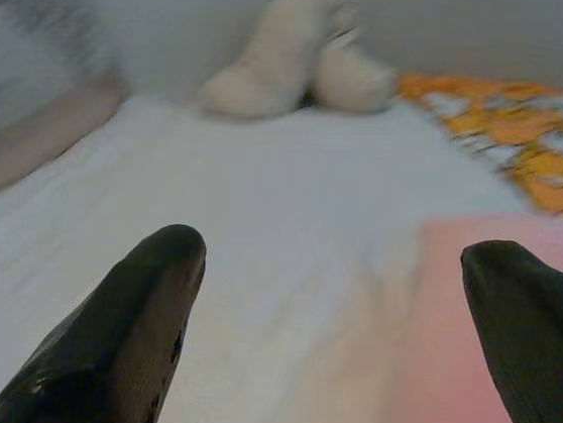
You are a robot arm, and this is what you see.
The point at (247,284) vs the point at (526,358): how much deeper into the scene is the first, in cm?

~35.7 centimeters

Which one is closer to the lens, the point at (28,186) or the point at (475,313), in this image?

the point at (475,313)

I need to know if the point at (297,229) is closer than 100 centimeters to the camera. Yes or no?

yes

nearer the camera? the point at (8,188) or the point at (243,322)

the point at (243,322)

What's the spatial distance between the point at (526,358) and the point at (243,322), in cm?

~32.7 centimeters

how far the point at (475,313) from the point at (28,186)
I need it in cm.

~71.0 centimeters

What is the distance between the point at (8,188) and the point at (297,229), measured point to point, in cm?

~45.6 centimeters

